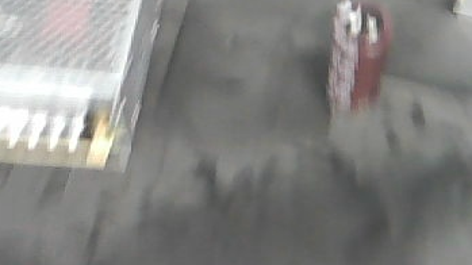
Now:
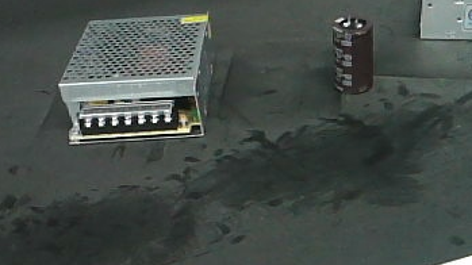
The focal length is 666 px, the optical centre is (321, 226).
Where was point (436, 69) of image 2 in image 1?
[466, 78]
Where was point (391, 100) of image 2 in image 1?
[398, 129]
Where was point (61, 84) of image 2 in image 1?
out of view
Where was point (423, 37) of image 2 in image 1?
[458, 11]
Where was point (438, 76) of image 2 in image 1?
[468, 92]
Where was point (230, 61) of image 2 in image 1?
[187, 10]
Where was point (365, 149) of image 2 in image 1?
[351, 219]
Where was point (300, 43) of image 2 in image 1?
out of view
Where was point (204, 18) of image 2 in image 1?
out of view
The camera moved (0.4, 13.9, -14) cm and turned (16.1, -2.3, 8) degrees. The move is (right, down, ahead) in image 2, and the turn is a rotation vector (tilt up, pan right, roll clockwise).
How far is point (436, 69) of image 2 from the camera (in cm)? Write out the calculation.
Match in image 1: (466, 78)
Lens distortion: small
With the camera's turn undone = (466, 78) rotated by (-16.1, 2.3, -8) degrees = (481, 246)
Shift in y = 246 − 69 = 177 px
Pixels from centre = 246 − 226 = 20 px
Depth = (focal length × move down − pixels from centre × move ahead) / shift = (666 × 13.9 − 20 × (-14)) / 177 = (9257.4 − (-280)) / 177 = 9537.4 / 177 = 53.9 cm
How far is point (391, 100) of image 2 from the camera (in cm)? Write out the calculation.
Match in image 1: (398, 129)
Lens distortion: small
With the camera's turn undone = (398, 129) rotated by (-16.1, 2.3, -8) degrees = (424, 305)
Shift in y = 305 − 100 = 205 px
Pixels from centre = 305 − 226 = 79 px
Depth = (focal length × move down − pixels from centre × move ahead) / shift = (666 × 13.9 − 79 × (-14)) / 205 = (9257.4 − (-1106)) / 205 = 10363.4 / 205 = 50.6 cm
